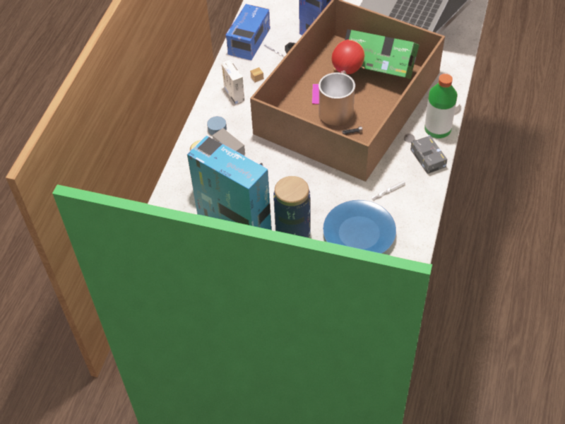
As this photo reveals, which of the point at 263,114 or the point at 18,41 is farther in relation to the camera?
the point at 18,41

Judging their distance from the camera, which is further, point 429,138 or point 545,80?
point 545,80

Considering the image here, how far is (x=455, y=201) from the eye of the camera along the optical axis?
2918 mm

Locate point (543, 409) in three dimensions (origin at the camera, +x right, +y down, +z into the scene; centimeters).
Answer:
(72.3, 54.7, 246.8)

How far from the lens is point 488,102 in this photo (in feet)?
10.454

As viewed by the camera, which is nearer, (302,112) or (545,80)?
(302,112)

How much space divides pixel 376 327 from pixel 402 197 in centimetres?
46.9

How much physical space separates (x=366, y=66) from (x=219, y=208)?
0.579 meters

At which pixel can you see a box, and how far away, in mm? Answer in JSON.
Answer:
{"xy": [229, 185], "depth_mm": 1749}

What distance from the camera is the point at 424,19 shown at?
2319 millimetres

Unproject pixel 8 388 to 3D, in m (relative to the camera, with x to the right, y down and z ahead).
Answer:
(-0.785, 0.505, 2.554)

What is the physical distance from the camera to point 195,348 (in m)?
1.859

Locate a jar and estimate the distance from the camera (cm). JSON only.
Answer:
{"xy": [292, 206], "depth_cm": 180.2}

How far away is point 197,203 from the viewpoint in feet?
6.203

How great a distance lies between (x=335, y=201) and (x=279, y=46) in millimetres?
526

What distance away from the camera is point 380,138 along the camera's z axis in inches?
77.78

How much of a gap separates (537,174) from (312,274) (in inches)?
66.39

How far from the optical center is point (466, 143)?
3.069m

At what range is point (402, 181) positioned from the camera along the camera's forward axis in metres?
1.996
